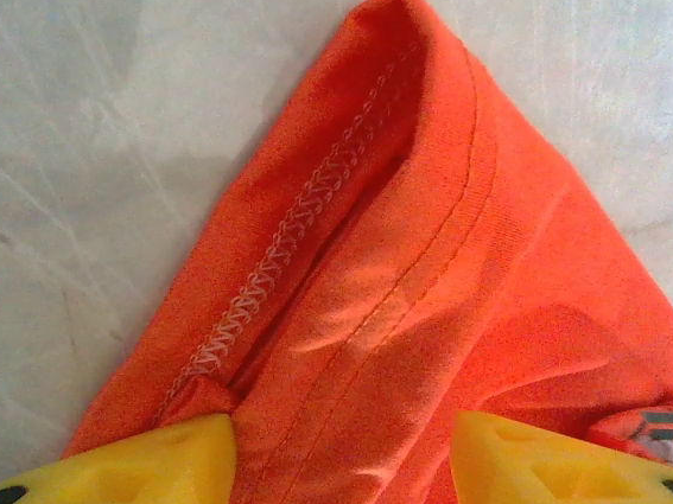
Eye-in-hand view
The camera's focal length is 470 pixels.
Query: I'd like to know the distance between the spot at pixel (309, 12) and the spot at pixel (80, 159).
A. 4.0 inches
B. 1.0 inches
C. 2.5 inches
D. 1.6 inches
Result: D
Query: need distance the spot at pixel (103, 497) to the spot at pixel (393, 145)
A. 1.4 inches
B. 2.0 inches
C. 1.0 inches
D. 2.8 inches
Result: D
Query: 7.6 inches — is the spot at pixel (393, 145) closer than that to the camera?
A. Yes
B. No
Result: A
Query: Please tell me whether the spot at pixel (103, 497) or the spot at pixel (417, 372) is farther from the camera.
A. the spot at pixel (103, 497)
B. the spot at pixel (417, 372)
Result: B
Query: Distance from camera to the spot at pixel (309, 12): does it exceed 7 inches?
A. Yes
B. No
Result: B
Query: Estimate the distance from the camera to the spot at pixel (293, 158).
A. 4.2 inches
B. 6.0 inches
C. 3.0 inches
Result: C
